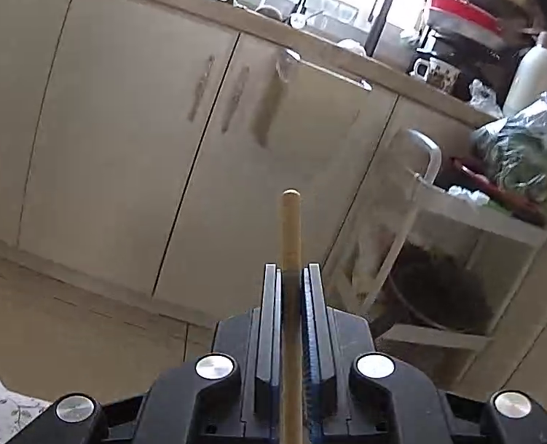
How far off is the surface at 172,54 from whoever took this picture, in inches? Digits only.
33.8
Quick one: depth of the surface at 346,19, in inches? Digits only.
54.1
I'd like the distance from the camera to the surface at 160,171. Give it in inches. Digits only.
37.7
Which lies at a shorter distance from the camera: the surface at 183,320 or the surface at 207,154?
surface at 207,154
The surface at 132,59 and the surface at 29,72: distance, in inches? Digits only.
9.6
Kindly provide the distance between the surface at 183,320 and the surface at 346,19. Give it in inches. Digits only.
42.3
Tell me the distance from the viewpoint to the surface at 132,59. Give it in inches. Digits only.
33.5
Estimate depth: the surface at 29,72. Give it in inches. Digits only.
32.9
